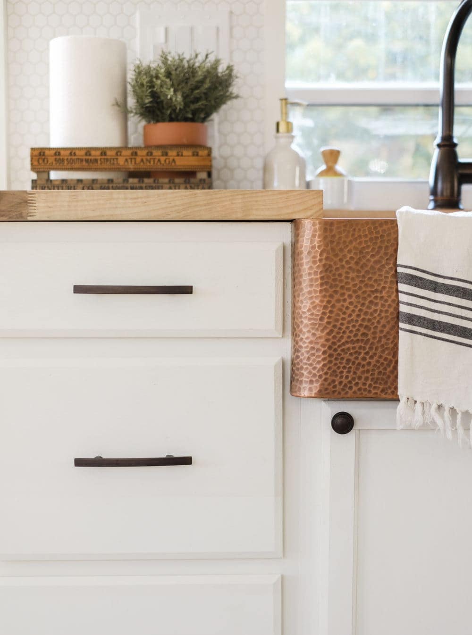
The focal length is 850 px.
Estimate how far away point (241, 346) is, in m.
1.24
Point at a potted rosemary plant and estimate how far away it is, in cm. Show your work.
Pixel: (179, 96)
Opposite edges: (139, 118), (232, 66)
Size in pixels = √((232 − 139)² + (118 − 66)²) = 107 px
True size ≈ 18.6 cm
Distance = focal length × true size ÷ size in pixels = 850 × 18.6 ÷ 107 = 147.8 cm
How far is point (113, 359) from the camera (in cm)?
123.3
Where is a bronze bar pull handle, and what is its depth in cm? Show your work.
Pixel: (133, 289)
Opposite edges: (73, 288), (192, 289)
Size in pixels = √((192 − 73)² + (289 − 288)²) = 119 px
True size ≈ 16.8 cm
Distance = focal length × true size ÷ size in pixels = 850 × 16.8 ÷ 119 = 120.0 cm
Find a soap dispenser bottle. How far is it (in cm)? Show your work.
Pixel: (284, 158)
Opposite edges: (283, 98), (284, 189)
Size in pixels = √((284 − 283)² + (189 − 98)²) = 91 px
True size ≈ 16.5 cm
Distance = focal length × true size ÷ size in pixels = 850 × 16.5 ÷ 91 = 154.1 cm
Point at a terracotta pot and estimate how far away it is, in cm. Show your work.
Pixel: (174, 139)
Opposite edges: (150, 172), (204, 123)
Size in pixels = √((204 − 150)² + (172 − 123)²) = 73 px
True size ≈ 12.5 cm
Distance = focal length × true size ÷ size in pixels = 850 × 12.5 ÷ 73 = 145.5 cm
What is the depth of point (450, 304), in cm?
117.9
